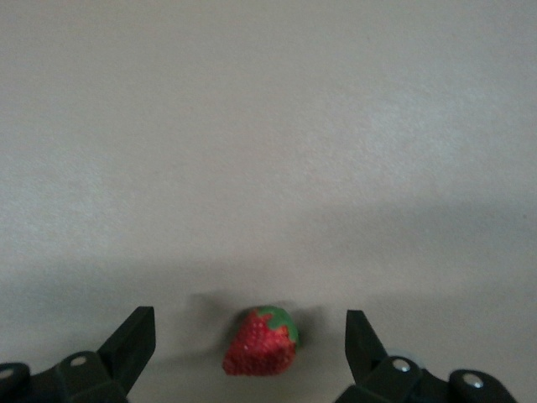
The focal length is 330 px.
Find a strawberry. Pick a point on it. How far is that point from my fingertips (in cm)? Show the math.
Where the fingertips would meet: pixel (250, 328), depth ≈ 16.4 cm
Strawberry: pixel (265, 342), depth ≈ 15.1 cm
Ahead = object depth - fingertip depth = 15.1 - 16.4 = -1.3 cm
Right of the fingertips ≈ 0.8 cm
Down from the fingertips ≈ 0.2 cm
Distance = √(ahead² + right² + down²) = √((-1.3)² + 0.8² + 0.2²) = 1.5 cm
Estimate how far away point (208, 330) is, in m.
0.172
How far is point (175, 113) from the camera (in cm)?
17.6
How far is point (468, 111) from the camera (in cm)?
18.3
